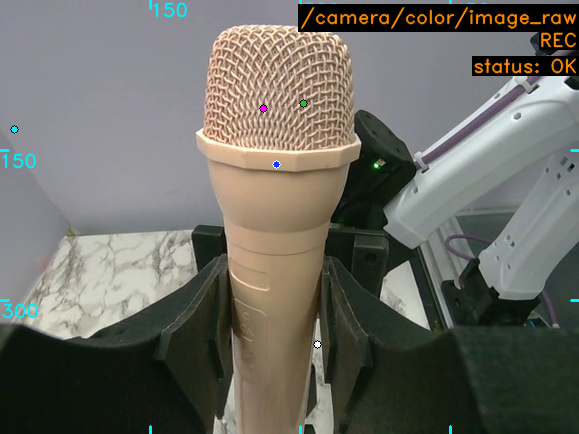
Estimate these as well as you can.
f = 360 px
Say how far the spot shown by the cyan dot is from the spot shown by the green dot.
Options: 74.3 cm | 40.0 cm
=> 74.3 cm
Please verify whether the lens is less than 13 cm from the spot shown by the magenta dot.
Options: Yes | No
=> Yes
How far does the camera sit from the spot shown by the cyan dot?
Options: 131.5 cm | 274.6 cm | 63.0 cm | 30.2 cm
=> 63.0 cm
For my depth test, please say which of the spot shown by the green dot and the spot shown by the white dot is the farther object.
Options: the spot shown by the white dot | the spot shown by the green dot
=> the spot shown by the white dot
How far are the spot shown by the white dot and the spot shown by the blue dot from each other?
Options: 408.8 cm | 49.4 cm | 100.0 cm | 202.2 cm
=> 49.4 cm
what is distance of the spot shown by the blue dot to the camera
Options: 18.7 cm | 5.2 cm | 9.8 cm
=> 9.8 cm
